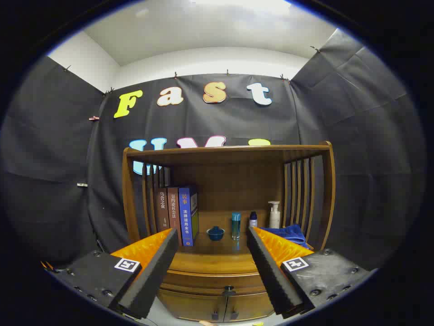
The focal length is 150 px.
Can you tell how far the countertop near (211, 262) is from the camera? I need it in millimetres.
366
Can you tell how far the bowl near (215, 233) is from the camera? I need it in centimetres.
54.5
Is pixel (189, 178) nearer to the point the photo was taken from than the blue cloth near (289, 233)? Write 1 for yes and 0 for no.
0
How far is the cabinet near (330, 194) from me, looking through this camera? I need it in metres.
0.316
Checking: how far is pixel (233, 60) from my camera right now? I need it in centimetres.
123.2
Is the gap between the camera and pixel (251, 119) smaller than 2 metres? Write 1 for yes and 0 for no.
1
